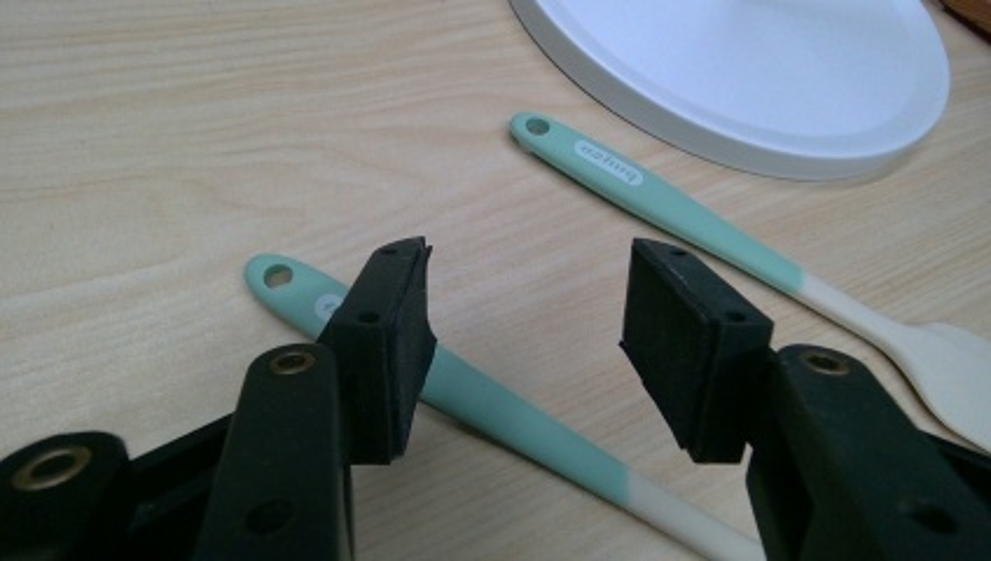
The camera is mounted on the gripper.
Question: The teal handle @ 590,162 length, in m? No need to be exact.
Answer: Somewhere around 0.10 m.

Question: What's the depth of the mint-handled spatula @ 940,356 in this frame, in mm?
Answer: I'd estimate 164 mm.

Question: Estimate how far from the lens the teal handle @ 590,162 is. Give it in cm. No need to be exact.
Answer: It's 16 cm away.

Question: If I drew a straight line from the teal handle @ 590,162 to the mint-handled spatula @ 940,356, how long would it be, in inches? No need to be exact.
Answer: approx 5 in

